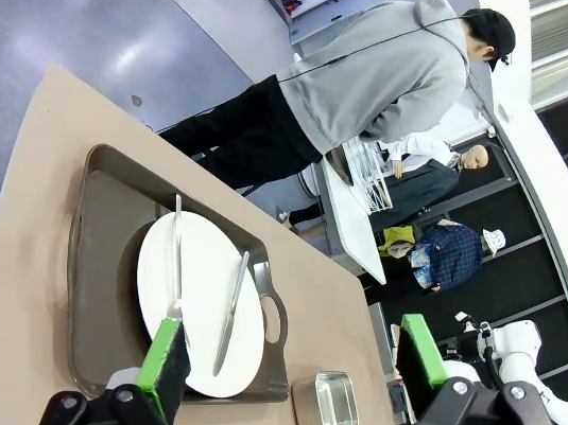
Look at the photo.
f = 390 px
The distance between the lens and pixel column 434, row 94 is 1.082 m.
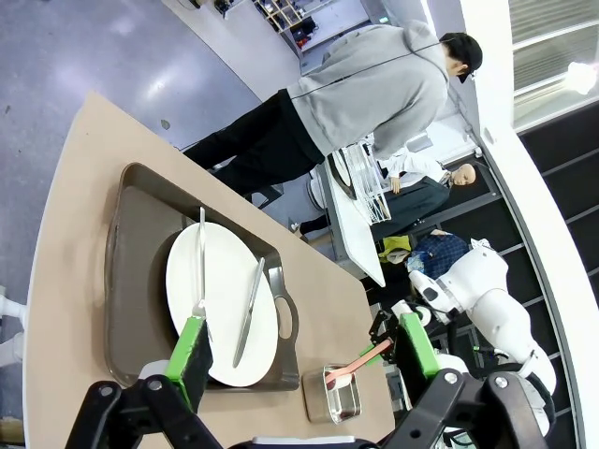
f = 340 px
The distance between the lens and pixel column 506, row 163 is 3.923 m.
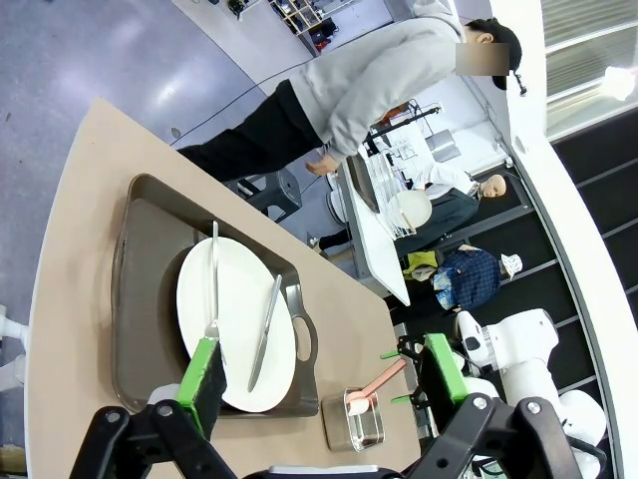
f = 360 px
The distance between the lens and pixel column 378, row 171 is 1.921 m.
